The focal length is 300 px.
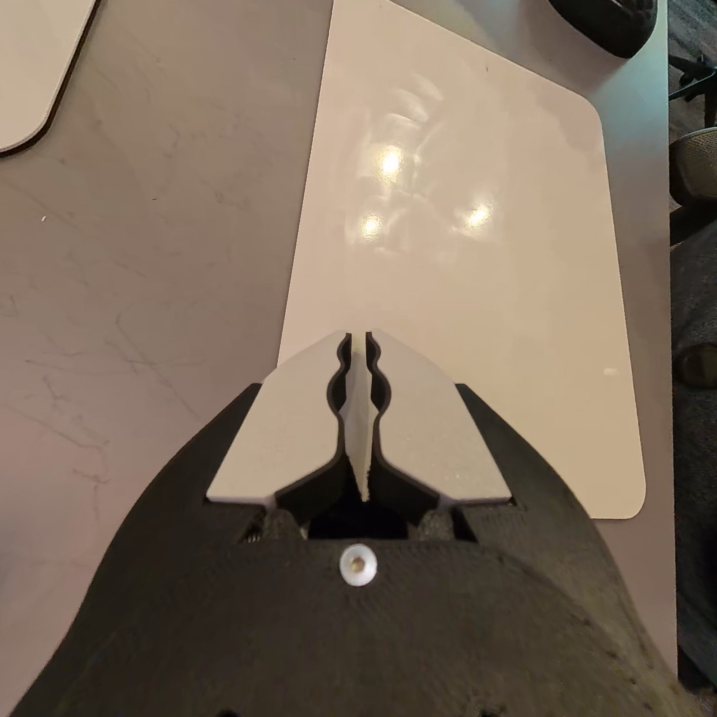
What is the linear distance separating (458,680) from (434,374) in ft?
0.232

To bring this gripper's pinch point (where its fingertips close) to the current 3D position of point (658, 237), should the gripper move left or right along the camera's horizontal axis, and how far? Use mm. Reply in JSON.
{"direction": "right", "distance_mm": 244}

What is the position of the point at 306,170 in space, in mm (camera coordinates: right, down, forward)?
(-28, -102, 163)

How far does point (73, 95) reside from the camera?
13.6 cm

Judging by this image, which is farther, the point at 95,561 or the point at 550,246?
the point at 550,246

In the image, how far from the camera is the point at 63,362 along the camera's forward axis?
0.116 metres

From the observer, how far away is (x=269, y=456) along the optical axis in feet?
0.234

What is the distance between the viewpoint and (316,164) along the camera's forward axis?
0.166m

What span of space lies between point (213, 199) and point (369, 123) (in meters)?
0.107

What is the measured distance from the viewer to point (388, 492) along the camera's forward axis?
0.072 meters

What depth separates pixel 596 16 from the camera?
26.4 cm

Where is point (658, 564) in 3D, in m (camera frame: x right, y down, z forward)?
(0.179, 0.123, 0.179)

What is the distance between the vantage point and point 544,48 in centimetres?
25.1

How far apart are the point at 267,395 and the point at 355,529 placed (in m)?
0.083

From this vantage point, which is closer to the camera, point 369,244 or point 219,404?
point 219,404

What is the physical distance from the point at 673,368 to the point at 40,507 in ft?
1.235

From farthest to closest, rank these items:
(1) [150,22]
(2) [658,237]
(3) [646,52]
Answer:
(3) [646,52], (2) [658,237], (1) [150,22]

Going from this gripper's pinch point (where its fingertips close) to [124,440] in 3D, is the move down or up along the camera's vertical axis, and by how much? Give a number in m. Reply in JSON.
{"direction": "down", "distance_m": 0.042}

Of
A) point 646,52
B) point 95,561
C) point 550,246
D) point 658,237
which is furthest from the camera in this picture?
point 646,52

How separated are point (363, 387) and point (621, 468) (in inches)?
6.79

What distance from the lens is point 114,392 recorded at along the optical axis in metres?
0.119

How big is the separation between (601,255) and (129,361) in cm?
29.8

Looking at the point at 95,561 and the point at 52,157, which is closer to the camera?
the point at 95,561

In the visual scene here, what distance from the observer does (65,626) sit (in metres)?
0.101

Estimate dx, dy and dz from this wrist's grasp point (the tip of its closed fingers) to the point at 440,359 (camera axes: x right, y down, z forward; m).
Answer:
(0.044, 0.011, 0.021)

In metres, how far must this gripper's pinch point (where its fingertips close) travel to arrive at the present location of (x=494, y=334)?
0.087

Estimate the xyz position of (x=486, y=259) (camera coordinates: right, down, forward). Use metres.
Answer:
(0.079, -0.061, 0.187)
